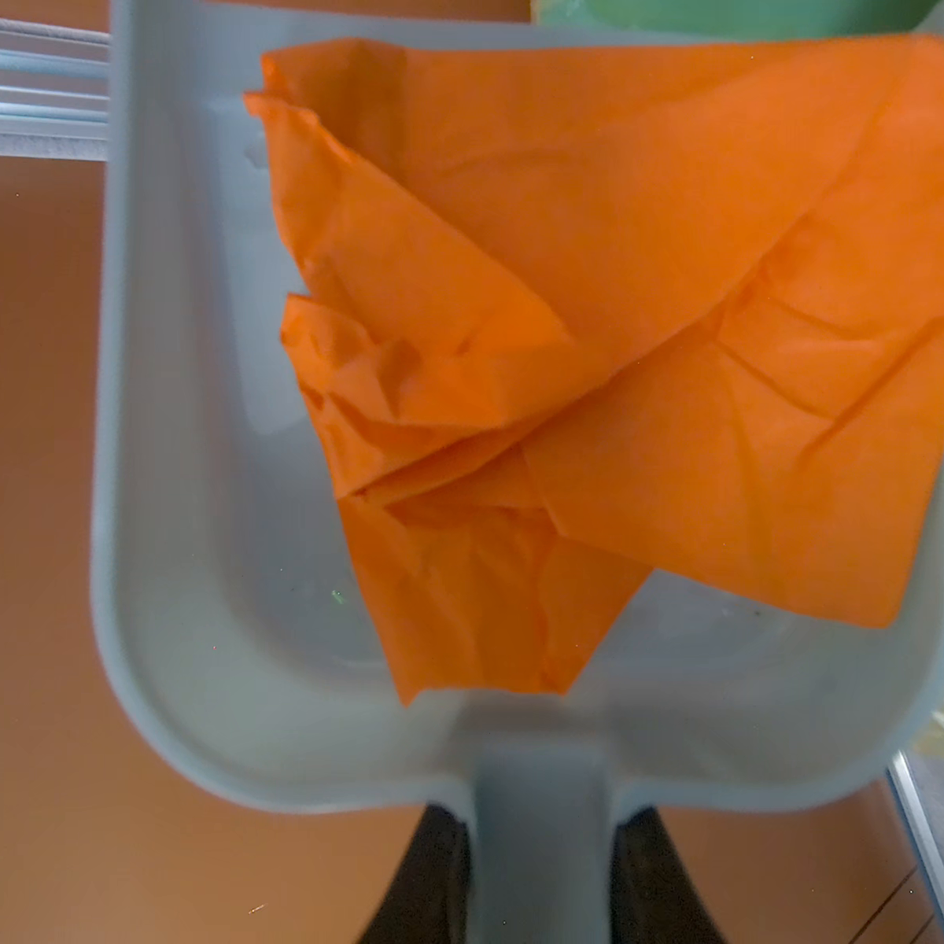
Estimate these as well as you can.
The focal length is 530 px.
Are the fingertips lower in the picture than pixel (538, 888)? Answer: no
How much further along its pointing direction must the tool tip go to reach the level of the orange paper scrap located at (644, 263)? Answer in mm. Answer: 20
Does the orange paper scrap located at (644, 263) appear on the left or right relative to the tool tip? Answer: right
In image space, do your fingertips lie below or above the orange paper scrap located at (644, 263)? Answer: below
